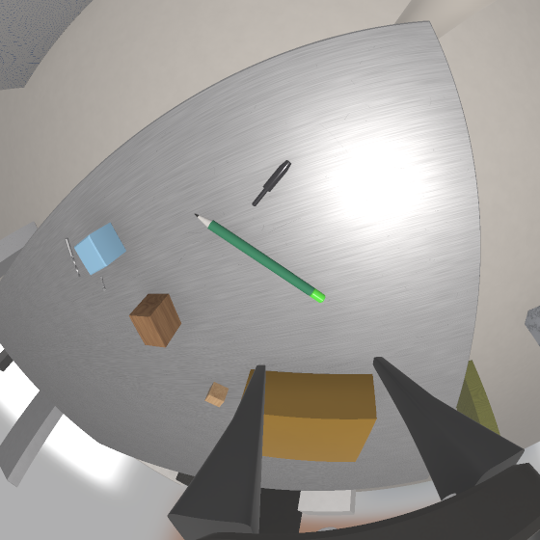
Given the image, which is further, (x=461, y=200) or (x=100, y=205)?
(x=100, y=205)

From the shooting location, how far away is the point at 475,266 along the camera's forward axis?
19.3cm

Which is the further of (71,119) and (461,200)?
(71,119)

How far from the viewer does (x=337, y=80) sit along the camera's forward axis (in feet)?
0.483

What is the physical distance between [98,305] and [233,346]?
216 mm

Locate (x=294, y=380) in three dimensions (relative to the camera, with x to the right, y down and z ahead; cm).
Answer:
(3.0, 13.5, 29.5)

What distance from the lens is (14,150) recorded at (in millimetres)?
994

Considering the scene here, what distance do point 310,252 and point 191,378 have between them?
0.279m

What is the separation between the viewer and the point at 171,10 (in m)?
0.582

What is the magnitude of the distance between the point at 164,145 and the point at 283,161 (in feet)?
0.349

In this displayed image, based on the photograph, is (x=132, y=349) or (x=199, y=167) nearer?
(x=199, y=167)

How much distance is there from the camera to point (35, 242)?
29.4 centimetres

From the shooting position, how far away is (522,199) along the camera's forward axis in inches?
26.99

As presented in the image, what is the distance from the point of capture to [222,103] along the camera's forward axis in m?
0.170

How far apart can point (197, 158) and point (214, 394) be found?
0.307 m

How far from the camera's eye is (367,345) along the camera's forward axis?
263mm

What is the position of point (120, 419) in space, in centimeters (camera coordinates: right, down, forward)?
(-46.3, 46.3, 60.9)
